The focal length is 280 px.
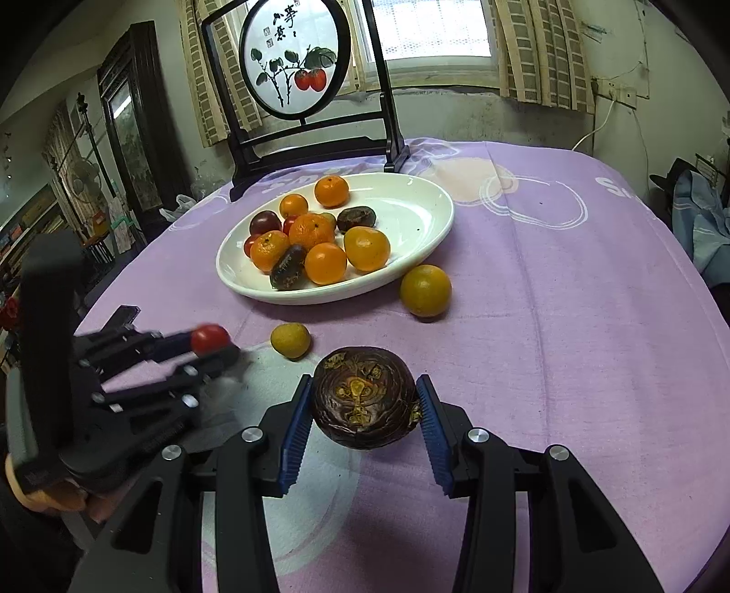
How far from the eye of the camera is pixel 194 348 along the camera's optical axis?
0.172 m

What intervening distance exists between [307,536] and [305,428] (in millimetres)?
77

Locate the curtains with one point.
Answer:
[539,59]

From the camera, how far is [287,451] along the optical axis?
0.246ft

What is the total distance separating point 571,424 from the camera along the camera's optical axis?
0.123 m

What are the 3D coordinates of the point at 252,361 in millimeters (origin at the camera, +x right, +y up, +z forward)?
(-89, -39, 205)

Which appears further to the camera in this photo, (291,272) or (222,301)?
(222,301)

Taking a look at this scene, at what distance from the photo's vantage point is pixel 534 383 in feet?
0.489

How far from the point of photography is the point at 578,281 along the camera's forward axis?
193 mm

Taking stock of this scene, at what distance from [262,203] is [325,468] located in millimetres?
430

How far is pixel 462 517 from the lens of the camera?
0.350 feet

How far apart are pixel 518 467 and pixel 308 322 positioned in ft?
0.607

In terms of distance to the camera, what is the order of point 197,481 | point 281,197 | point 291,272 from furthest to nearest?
point 281,197 → point 291,272 → point 197,481

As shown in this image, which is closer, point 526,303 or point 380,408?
point 380,408

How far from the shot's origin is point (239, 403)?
0.179 m

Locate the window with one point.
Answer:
(434,32)

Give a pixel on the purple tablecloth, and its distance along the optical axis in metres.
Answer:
[570, 319], 0.172 metres

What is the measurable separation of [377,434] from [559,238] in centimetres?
26.7

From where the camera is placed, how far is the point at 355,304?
0.744 ft

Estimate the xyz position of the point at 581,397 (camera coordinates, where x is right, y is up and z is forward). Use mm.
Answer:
(134, -54, 131)
